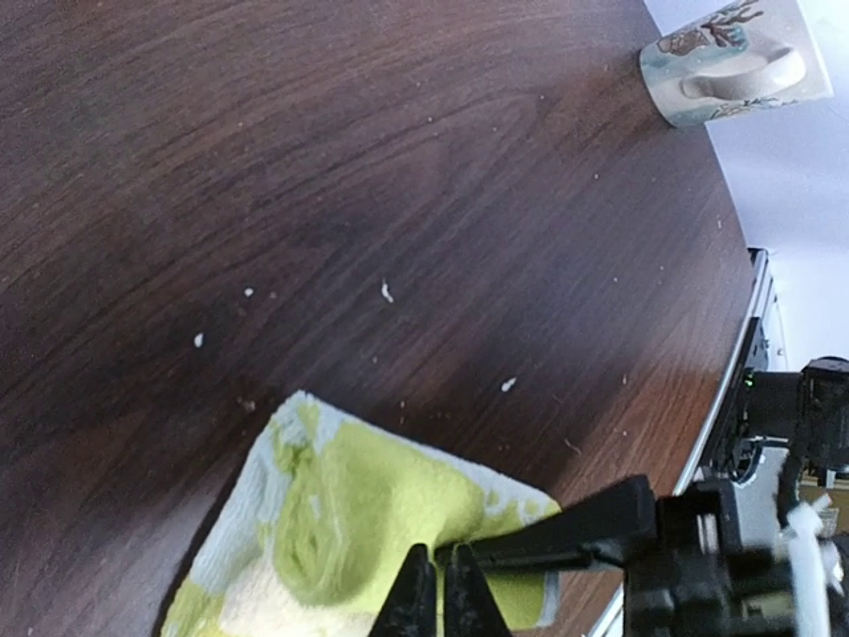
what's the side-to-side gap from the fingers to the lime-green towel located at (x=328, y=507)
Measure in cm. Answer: left by 3.0 centimeters
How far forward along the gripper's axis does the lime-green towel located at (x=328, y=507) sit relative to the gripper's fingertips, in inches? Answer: 0.7 inches
